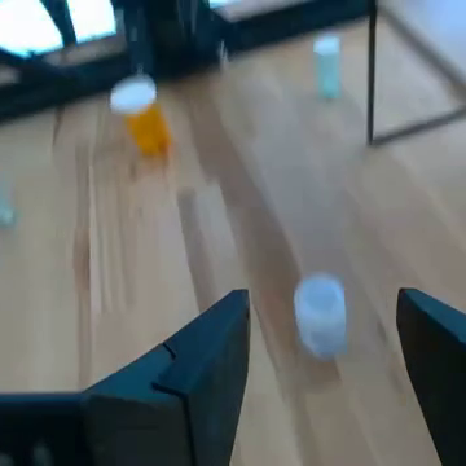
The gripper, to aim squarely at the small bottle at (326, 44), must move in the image up.
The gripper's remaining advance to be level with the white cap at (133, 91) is 0.350 meters.
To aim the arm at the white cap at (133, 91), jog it 0.172 meters left and 0.044 meters up.
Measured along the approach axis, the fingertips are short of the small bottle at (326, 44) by 0.391 meters.
